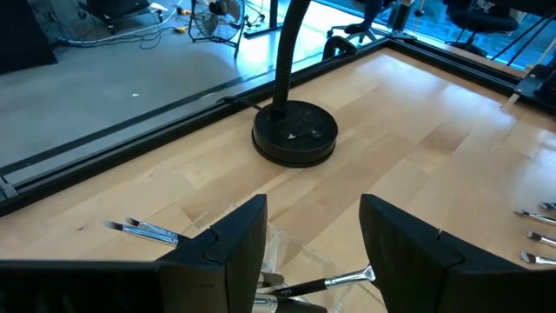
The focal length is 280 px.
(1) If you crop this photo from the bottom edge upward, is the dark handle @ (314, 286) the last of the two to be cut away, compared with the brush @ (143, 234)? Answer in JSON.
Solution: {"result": "no"}
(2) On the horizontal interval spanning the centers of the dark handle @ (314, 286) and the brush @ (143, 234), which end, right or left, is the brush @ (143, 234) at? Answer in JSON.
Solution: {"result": "left"}
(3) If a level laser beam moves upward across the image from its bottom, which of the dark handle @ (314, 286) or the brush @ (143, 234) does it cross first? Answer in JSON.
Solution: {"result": "the dark handle"}
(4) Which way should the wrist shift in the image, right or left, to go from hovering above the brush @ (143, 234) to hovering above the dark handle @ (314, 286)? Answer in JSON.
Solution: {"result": "right"}
